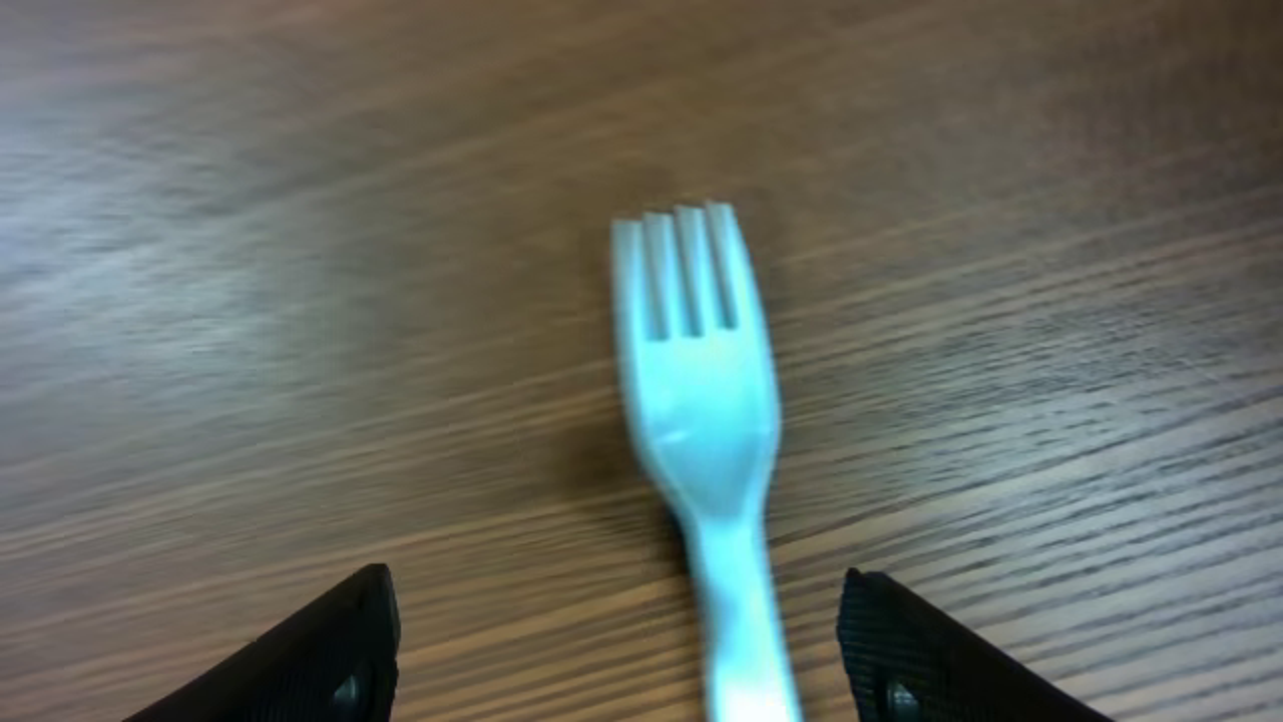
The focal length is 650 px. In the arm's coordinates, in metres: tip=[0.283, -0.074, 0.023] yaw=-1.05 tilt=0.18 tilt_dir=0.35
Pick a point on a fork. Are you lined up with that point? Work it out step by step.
Fork: at (696, 370)
Going straight down, the gripper lands at: (630, 488)
Gap right in the image: about 0.012 m
Gap up in the image: about 0.027 m
Image right, in the arm's axes = (cos(yaw), sin(yaw)) = (cos(-1.05), sin(-1.05)) = (0.498, -0.867)
Image up, in the arm's axes = (-sin(yaw), cos(yaw)) = (0.867, 0.498)
Move = gap right * image right + gap up * image up = 0.012 * (0.498, -0.867) + 0.027 * (0.867, 0.498) = (0.029, 0.003) m
New position = tip + move = (0.283, -0.074) + (0.029, 0.003) = (0.312, -0.071) m
Length of the move = sqrt(0.029^2 + 0.003^2) = 0.029 m
Lined up (within 0.02 m)? 0.029 >= 0.02, so no
